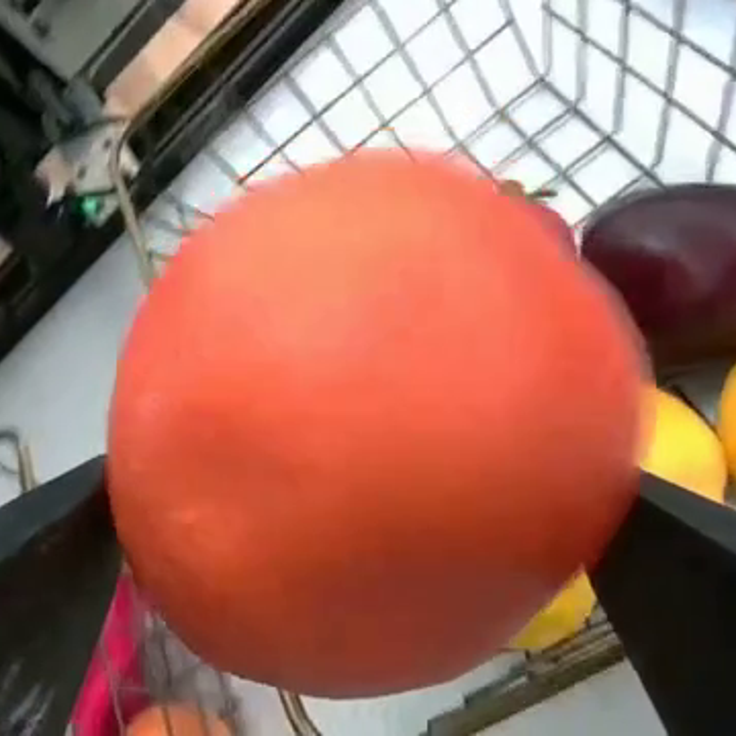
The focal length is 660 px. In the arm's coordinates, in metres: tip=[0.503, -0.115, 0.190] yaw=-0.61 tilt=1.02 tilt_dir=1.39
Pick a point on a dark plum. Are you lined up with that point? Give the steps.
Dark plum: at (706, 258)
Going straight down, the gripper lands at: (345, 483)
Gap right in the picture ≈ 0.071 m
Gap up in the picture ≈ 0.096 m
Picture right, in the arm's axes = (cos(yaw), sin(yaw)) = (cos(-0.61), sin(-0.61)) = (0.820, -0.573)
Picture up, in the arm's axes = (-sin(yaw), cos(yaw)) = (0.573, 0.820)
Move = gap right * picture right + gap up * picture up = 0.071 * (0.820, -0.573) + 0.096 * (0.573, 0.820) = (0.113, 0.038) m
New position = tip + move = (0.503, -0.115) + (0.113, 0.038) = (0.616, -0.077) m
Length of the move = sqrt(0.113^2 + 0.038^2) = 0.119 m
Lined up (within 0.02 m)? 0.119 >= 0.02, so no
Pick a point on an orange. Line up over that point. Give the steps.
Orange: at (373, 418)
Going straight down, the gripper lands at: (345, 483)
Gap right in the picture ≈ 0.025 m
Gap up in the picture ≈ -0.011 m, after correcting for the viewing angle (in raw pixels, the point is above the landing spot)
Picture right, in the arm's axes = (cos(yaw), sin(yaw)) = (cos(-0.61), sin(-0.61)) = (0.820, -0.573)
Picture up, in the arm's axes = (-sin(yaw), cos(yaw)) = (0.573, 0.820)
Move = gap right * picture right + gap up * picture up = 0.025 * (0.820, -0.573) + (-0.011) * (0.573, 0.820) = (0.014, -0.023) m
New position = tip + move = (0.503, -0.115) + (0.014, -0.023) = (0.517, -0.138) m
Length of the move = sqrt(0.014^2 + (-0.023)^2) = 0.027 m
Lined up before moving (within 0.02 m)? 0.027 >= 0.02, so no
